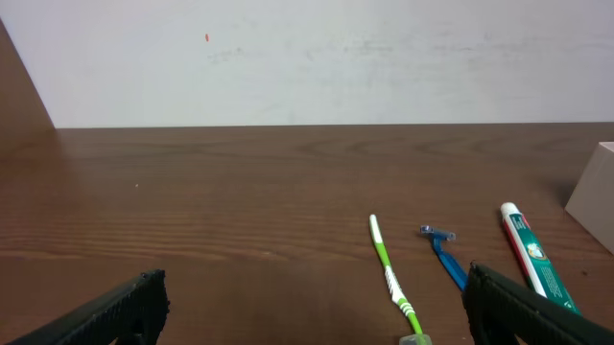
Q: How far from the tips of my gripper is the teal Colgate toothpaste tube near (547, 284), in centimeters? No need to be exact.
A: 28 centimeters.
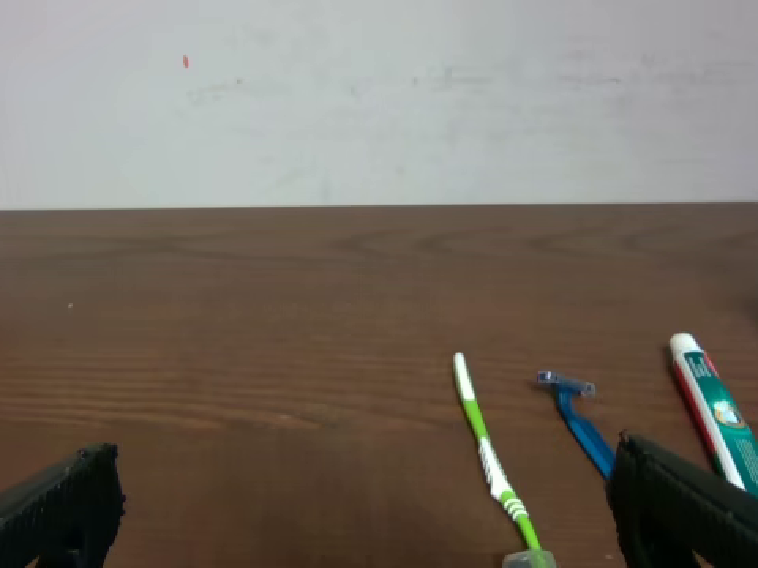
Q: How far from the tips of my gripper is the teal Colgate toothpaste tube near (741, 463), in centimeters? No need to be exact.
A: 28 centimeters.
